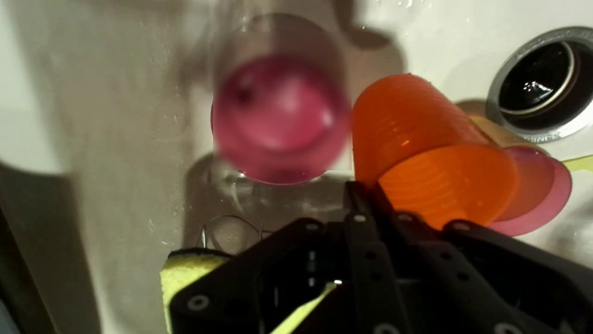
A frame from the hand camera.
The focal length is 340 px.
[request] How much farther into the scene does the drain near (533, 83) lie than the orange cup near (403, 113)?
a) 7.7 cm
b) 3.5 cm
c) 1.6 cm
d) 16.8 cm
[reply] d
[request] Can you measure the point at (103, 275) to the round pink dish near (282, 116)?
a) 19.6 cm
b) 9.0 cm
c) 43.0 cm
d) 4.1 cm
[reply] a
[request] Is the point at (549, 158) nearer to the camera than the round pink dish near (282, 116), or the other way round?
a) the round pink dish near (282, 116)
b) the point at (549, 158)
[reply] b
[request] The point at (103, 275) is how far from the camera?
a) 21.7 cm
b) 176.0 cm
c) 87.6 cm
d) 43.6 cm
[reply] a
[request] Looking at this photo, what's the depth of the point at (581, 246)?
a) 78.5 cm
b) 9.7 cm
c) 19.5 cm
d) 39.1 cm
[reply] d
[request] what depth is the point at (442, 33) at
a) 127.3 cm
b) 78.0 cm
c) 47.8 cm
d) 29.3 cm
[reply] d
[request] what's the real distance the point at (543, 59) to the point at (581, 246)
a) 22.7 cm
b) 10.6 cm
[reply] a
